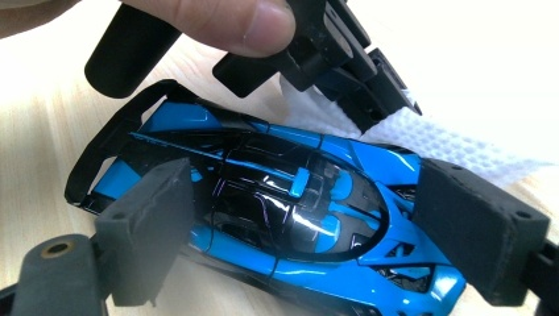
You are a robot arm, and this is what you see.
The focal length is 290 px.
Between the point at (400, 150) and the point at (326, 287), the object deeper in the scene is the point at (400, 150).
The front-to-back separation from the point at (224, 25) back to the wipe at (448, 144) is 3 cm.
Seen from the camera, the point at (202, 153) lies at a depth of 11 cm.
